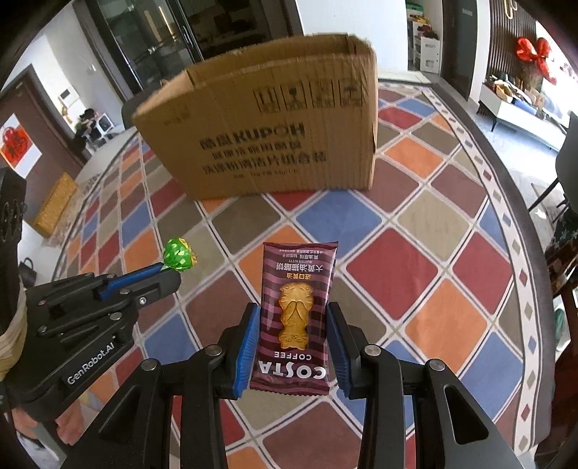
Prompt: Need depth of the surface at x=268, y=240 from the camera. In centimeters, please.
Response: 22.5 cm

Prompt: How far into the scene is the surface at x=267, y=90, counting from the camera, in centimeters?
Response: 13.5 cm

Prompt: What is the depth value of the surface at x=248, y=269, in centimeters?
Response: 21.4 cm

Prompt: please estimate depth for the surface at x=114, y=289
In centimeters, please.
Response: 10.0 cm

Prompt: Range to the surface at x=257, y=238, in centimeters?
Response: 22.9 cm

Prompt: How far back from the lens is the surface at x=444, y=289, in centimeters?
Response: 16.3 cm

